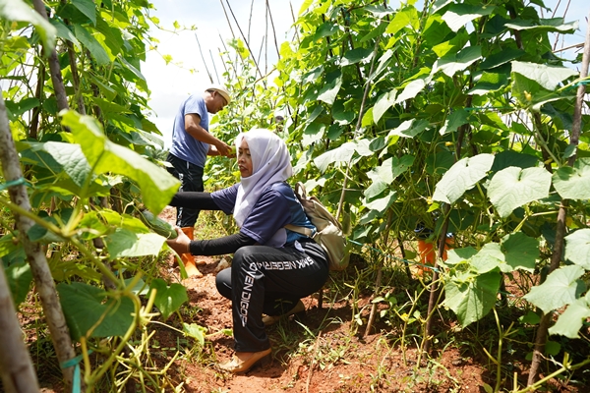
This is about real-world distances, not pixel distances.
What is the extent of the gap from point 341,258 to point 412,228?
1.25 ft

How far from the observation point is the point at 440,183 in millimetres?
1380

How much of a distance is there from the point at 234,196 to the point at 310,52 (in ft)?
3.06

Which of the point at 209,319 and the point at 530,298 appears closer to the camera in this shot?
the point at 530,298

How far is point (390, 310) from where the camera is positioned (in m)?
1.95

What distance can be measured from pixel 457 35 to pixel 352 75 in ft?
2.73

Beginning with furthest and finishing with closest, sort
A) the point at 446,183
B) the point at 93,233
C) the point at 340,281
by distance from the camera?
the point at 340,281 > the point at 446,183 > the point at 93,233

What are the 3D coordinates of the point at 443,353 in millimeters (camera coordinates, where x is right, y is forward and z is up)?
(593, 1712, -625)

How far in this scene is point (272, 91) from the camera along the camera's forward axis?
363 cm

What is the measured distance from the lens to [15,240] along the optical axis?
2.73ft

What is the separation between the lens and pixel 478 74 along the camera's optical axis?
151cm

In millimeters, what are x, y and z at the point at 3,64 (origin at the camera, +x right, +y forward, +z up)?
(-979, 1442, 444)

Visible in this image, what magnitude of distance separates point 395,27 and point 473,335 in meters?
1.28

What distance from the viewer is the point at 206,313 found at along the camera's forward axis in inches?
90.4

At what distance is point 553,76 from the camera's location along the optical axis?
1.21 m

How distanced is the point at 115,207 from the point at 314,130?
1.10 meters

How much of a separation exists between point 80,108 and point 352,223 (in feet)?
5.57

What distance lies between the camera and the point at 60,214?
1.06 meters

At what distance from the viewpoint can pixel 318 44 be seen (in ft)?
8.08

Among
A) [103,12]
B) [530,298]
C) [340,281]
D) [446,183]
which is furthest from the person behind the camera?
[340,281]

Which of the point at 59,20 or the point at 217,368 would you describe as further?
the point at 217,368

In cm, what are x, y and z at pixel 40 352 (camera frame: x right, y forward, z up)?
(-89, 151, -55)

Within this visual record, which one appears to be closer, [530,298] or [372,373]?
[530,298]
